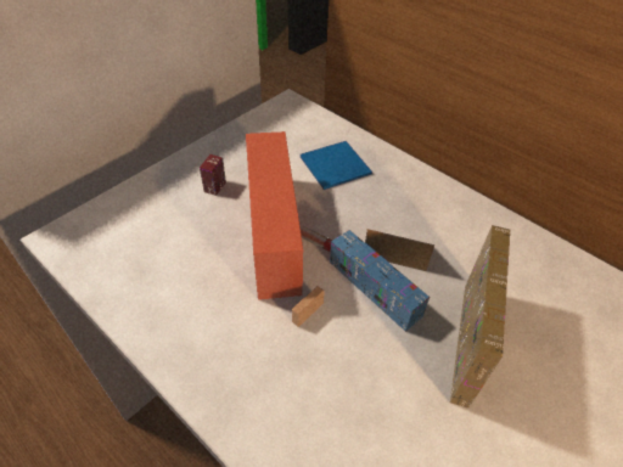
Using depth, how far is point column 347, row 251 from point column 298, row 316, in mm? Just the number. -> 116
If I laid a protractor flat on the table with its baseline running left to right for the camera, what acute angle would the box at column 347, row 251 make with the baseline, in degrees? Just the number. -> 49
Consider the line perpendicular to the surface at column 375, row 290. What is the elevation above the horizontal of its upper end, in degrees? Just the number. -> 1
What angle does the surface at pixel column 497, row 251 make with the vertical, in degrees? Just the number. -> 89
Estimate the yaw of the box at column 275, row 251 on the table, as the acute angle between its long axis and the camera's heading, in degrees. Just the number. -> 9
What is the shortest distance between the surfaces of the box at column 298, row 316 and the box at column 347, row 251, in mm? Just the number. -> 55
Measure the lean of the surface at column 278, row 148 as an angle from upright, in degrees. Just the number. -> 90
